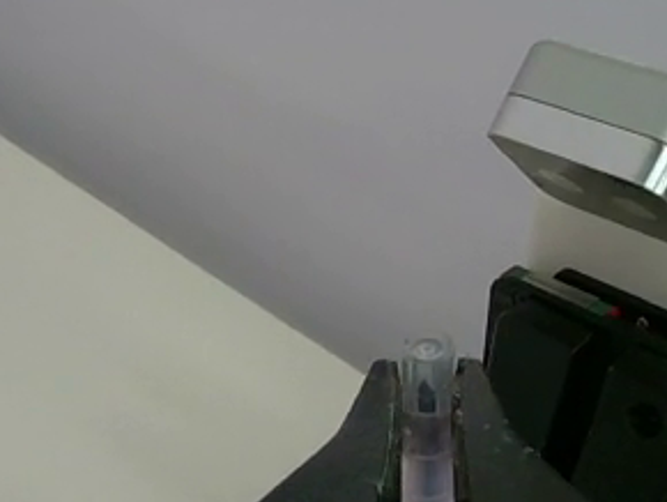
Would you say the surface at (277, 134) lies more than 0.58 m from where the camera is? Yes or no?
yes
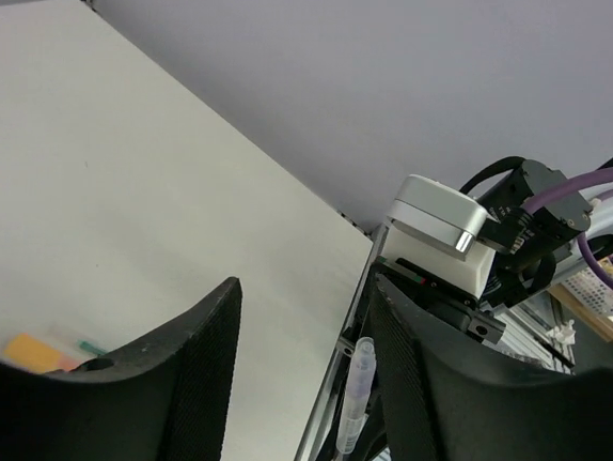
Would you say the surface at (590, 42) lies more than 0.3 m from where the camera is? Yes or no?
yes
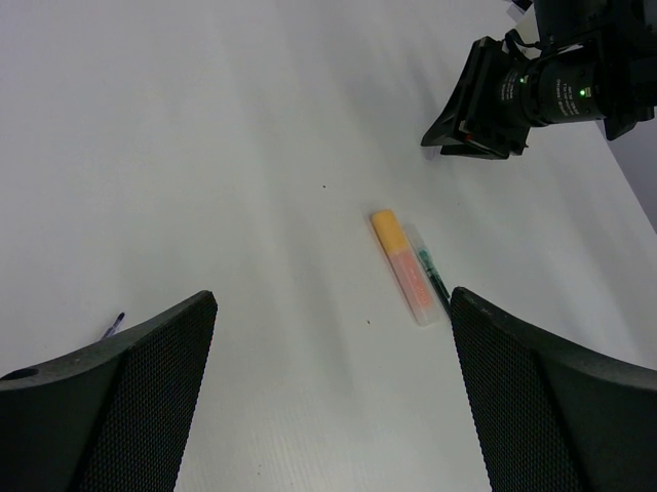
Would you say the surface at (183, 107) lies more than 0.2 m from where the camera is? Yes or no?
yes
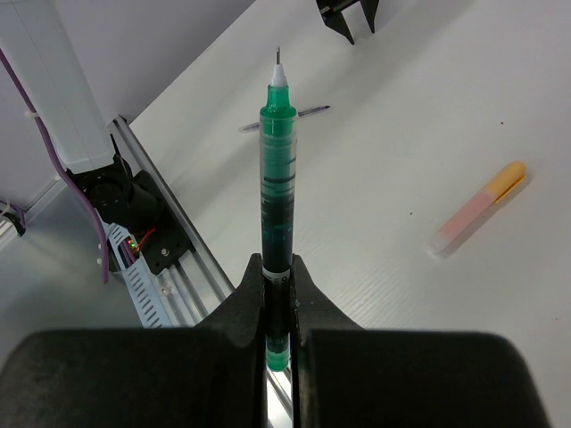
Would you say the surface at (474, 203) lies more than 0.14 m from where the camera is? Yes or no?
yes
